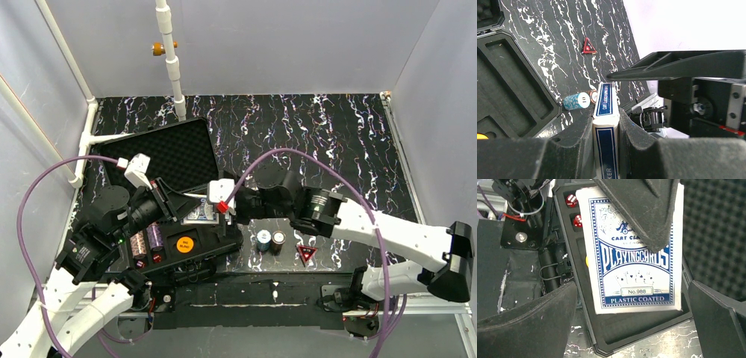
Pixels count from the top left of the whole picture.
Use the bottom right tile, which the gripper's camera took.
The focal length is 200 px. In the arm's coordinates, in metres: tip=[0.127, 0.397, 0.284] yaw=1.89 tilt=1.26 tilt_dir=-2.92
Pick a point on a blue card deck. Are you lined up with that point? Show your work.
Blue card deck: pixel (633, 261)
Where the gripper would land, going straight down: (633, 284)
Error right in the picture ≈ -0.005 m
Error up in the picture ≈ 0.011 m
Picture right, in the arm's axes = (cos(yaw), sin(yaw)) = (cos(1.89), sin(1.89)) = (-0.314, 0.949)
Picture up, in the arm's axes = (-sin(yaw), cos(yaw)) = (-0.949, -0.314)
Move = error right × picture right + error up × picture up = -0.005 × (-0.314, 0.949) + 0.011 × (-0.949, -0.314) = (-0.009, -0.008) m
Goal = tip + move = (0.127, 0.397) + (-0.009, -0.008) = (0.118, 0.389) m
Length of the move = √((-0.009)² + (-0.008)²) = 0.012 m
Lined up (within 0.02 m)? 0.012 < 0.02, so yes
